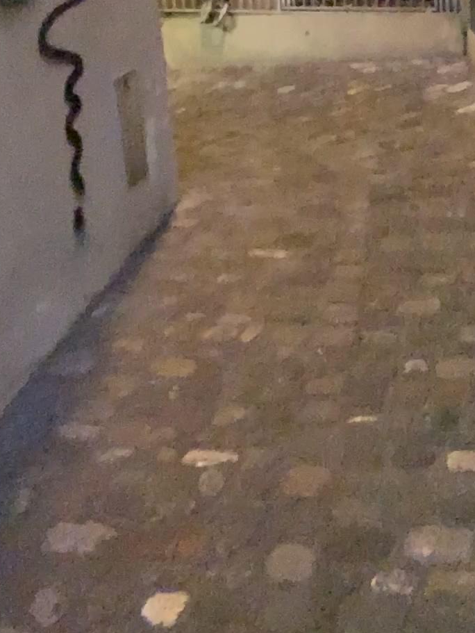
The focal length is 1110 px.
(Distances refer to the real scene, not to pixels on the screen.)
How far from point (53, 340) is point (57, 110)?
54 centimetres

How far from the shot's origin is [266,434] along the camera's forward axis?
227cm

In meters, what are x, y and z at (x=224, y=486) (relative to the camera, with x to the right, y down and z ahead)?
(-0.02, 0.32, 2.13)

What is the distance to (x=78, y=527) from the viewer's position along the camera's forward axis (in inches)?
80.5

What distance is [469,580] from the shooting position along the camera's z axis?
1820 millimetres

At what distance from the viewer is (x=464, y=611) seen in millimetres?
1762

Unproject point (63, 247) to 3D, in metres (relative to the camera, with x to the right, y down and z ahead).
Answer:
(-0.41, -0.17, 2.69)

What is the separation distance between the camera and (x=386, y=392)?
2351mm

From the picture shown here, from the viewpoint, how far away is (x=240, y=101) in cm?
452

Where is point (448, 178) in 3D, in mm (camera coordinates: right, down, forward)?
(658, -428, 3399)

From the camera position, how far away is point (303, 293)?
2.79m

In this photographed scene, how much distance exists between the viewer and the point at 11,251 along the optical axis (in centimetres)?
241

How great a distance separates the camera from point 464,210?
3.15 metres
